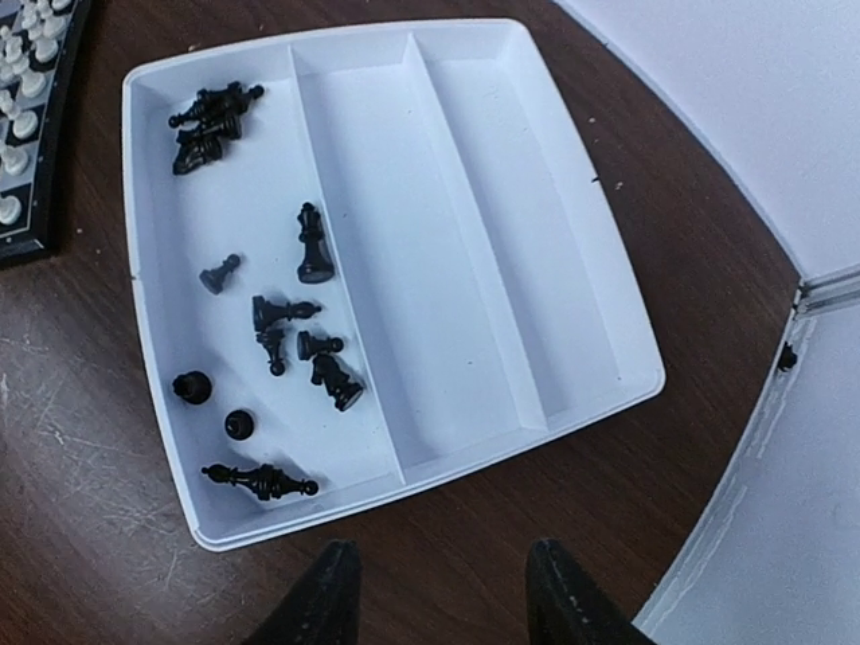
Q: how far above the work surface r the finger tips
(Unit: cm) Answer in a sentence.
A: To bring its tips level with the work surface, the hand must descend 15.5 cm.
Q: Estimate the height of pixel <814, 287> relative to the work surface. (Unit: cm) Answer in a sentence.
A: Relative to the work surface, the height of pixel <814, 287> is 0.0 cm.
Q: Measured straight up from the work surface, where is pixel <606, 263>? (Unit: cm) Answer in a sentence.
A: Pixel <606, 263> is 2.1 cm above the work surface.
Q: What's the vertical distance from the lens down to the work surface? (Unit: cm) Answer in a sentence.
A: The lens's height over the work surface is 25.2 cm.
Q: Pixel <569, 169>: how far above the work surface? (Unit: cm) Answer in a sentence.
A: Measured up from the work surface, pixel <569, 169> is at 2.0 cm.
